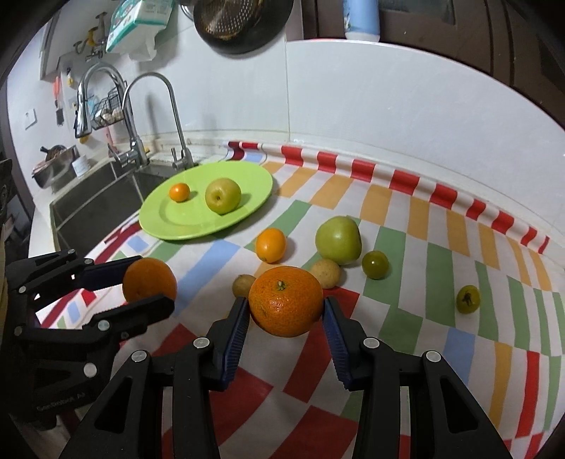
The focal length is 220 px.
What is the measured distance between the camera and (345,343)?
0.256 feet

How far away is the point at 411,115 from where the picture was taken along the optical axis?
25.7 centimetres

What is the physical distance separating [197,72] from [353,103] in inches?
14.72

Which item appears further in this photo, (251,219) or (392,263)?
(251,219)

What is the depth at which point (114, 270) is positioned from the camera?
119 mm

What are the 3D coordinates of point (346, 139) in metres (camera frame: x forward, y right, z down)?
(0.344, 0.107, -0.183)

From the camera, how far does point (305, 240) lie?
0.834 feet

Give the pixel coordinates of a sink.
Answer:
[88,197]

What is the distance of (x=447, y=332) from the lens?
0.505 feet

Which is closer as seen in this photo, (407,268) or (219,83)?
(407,268)

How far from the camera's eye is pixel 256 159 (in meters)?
0.439

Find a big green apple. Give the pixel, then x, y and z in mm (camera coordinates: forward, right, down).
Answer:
(338,240), at (197, 49, -2)

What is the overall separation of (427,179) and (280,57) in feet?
1.088

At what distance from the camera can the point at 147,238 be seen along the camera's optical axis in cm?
27.2

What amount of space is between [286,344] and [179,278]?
0.137 metres

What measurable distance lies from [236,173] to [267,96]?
0.560 ft

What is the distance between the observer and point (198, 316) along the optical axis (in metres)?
0.185

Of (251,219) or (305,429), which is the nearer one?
(305,429)

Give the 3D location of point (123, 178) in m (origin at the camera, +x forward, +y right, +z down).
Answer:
(0.531, -0.517, -0.206)
